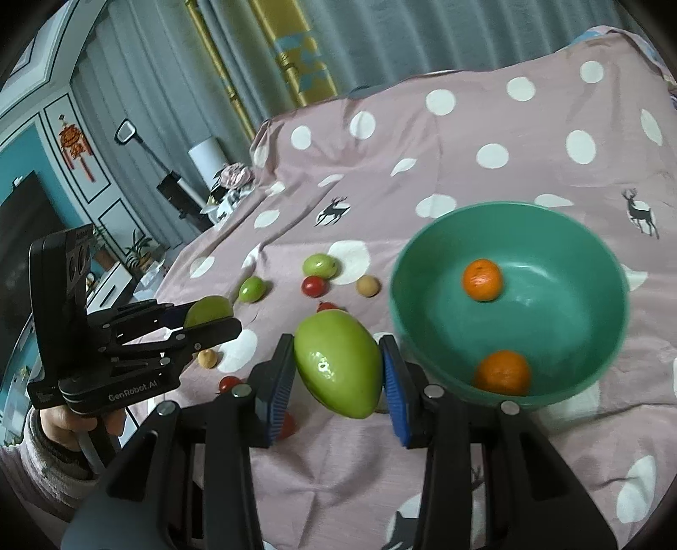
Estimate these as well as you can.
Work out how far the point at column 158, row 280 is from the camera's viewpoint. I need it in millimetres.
Approximately 966 millimetres.

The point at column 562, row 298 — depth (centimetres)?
Approximately 19.2 centimetres.

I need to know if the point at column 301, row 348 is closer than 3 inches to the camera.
No.

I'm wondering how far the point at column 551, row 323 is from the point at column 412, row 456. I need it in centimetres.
Approximately 17.9 centimetres.

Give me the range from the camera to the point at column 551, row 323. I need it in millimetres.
Approximately 187 millimetres.

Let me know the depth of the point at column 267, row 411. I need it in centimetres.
Approximately 6.9 centimetres.

